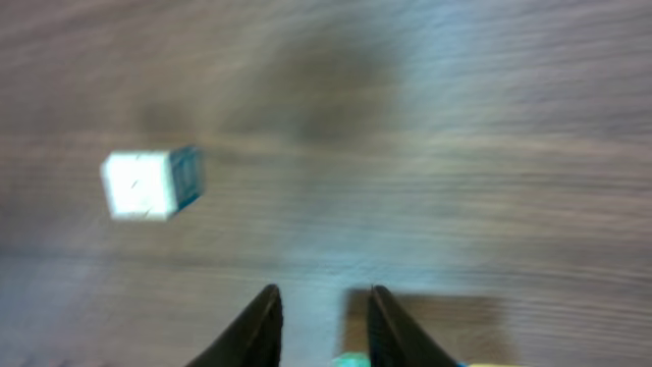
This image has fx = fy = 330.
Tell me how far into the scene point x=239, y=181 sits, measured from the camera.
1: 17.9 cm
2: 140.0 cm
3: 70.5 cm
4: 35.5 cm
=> 1
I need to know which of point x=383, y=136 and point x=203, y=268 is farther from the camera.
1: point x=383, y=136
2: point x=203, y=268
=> 2
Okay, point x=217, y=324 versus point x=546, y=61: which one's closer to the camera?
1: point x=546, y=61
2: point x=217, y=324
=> 1
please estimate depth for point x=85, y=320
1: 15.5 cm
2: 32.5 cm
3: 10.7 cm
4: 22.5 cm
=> 4
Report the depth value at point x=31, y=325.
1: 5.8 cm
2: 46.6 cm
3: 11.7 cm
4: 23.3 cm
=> 4
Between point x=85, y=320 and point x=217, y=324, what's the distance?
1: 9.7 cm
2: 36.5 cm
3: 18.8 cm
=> 1
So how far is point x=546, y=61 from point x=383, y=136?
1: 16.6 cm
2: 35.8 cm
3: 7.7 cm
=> 3
